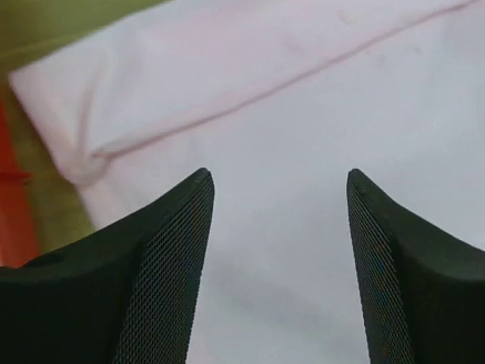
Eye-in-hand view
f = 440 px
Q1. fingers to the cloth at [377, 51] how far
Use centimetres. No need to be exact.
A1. 21 centimeters

